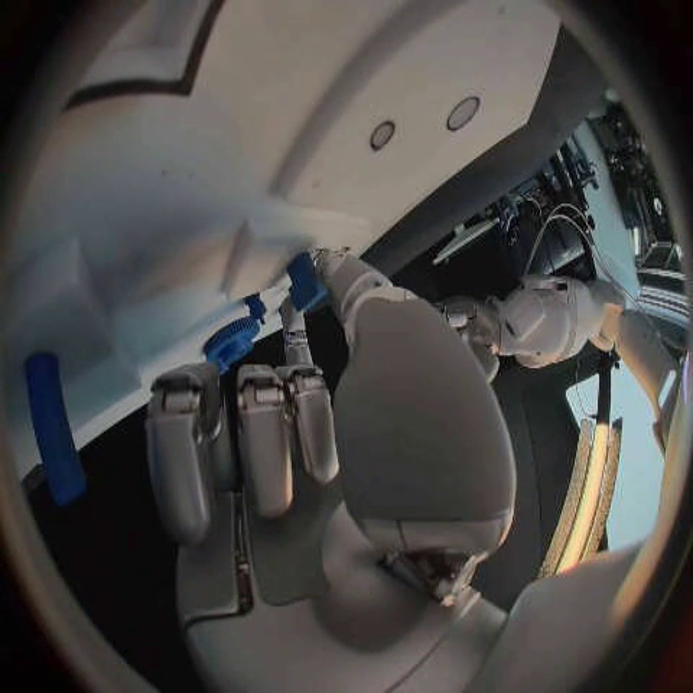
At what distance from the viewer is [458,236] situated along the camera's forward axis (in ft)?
3.91

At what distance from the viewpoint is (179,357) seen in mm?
137

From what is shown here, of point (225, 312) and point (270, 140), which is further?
point (225, 312)

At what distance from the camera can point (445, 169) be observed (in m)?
0.12

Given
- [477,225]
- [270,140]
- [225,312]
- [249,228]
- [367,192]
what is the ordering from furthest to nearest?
[477,225] → [225,312] → [367,192] → [249,228] → [270,140]

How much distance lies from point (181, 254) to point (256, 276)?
0.167 ft

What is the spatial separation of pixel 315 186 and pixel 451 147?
101mm

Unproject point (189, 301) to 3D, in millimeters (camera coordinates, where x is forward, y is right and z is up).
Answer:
(90, -87, 21)

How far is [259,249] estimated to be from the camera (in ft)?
0.29

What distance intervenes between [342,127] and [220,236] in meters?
0.06

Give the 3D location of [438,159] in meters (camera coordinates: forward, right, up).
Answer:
(0.101, 0.066, 0.103)

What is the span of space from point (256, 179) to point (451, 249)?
1555mm

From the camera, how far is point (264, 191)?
66 millimetres

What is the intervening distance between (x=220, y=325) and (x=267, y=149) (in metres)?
0.13

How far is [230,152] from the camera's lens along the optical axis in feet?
0.14

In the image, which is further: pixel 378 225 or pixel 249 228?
pixel 378 225

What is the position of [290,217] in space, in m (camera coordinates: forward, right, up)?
(0.086, -0.025, 0.051)

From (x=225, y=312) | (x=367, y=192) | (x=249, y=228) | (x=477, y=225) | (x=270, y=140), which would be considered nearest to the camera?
(x=270, y=140)

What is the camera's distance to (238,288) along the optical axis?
0.11 metres

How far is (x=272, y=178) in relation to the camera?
0.204ft

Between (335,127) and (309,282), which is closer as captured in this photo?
(335,127)

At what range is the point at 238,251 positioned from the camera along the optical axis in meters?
0.08

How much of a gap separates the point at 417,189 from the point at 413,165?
4.5 centimetres
